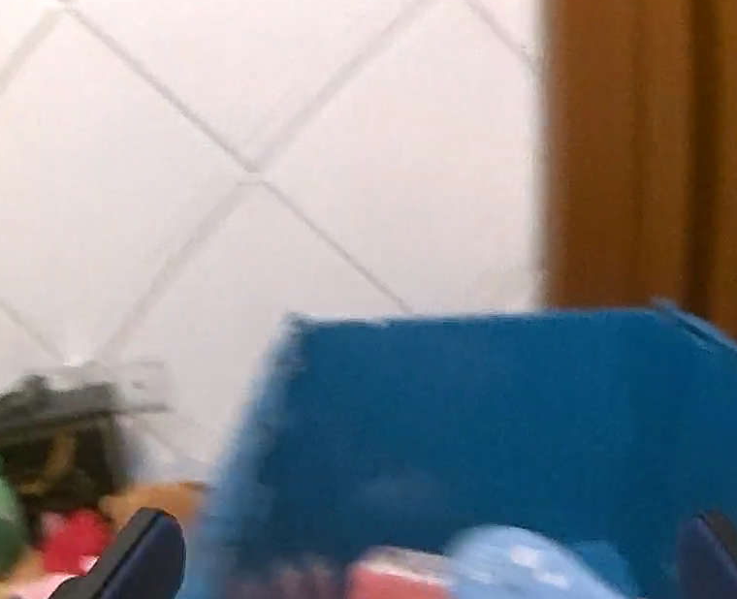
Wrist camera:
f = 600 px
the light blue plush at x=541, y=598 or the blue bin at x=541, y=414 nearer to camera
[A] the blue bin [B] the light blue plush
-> [B]
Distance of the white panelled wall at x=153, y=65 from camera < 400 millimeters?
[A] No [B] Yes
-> [A]
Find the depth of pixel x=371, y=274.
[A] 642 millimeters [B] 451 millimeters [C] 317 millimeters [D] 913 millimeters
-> [D]
